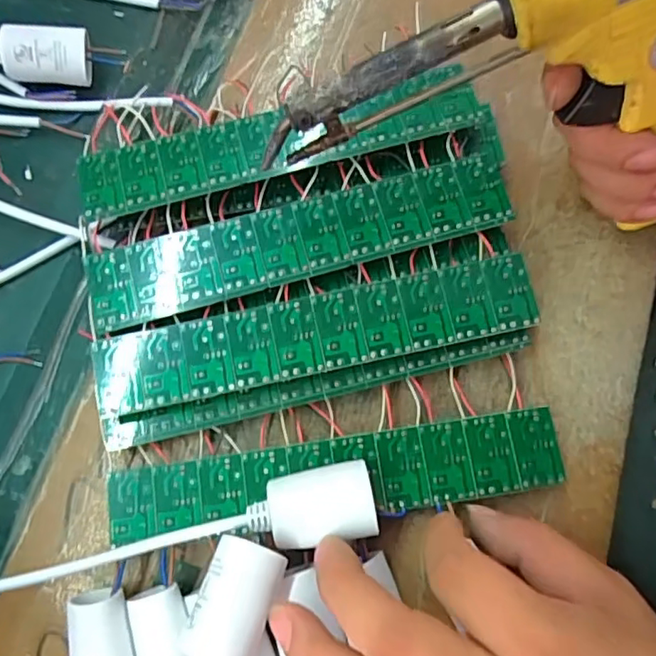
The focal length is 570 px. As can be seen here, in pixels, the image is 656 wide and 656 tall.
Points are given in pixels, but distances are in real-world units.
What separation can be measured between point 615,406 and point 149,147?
0.264m

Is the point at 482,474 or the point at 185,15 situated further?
the point at 185,15

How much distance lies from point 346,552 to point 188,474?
0.083m

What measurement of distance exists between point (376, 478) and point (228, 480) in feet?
0.220

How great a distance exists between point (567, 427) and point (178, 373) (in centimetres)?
18.7

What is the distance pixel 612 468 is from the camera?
0.271m

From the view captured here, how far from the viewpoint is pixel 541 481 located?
10.11 inches

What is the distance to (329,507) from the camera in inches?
9.21

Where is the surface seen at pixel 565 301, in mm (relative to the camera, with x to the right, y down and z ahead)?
(122, -14, 294)

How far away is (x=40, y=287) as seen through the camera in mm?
302

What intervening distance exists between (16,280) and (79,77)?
0.399 feet

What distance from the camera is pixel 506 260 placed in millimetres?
271

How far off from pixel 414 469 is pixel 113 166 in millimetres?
207

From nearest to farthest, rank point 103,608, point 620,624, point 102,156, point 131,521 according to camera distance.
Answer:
point 620,624
point 103,608
point 131,521
point 102,156

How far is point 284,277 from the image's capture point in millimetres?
269

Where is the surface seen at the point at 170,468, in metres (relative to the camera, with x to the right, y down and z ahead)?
(-0.072, 0.064, 0.260)

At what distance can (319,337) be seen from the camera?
0.860ft

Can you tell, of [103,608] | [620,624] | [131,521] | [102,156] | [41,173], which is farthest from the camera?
[41,173]

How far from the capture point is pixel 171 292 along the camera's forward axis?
26.7cm

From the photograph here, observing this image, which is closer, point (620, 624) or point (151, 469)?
point (620, 624)

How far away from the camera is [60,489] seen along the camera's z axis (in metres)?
0.272

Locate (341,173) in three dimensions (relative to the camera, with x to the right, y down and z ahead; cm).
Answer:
(0.7, -7.9, 29.2)

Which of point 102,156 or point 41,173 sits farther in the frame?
point 41,173
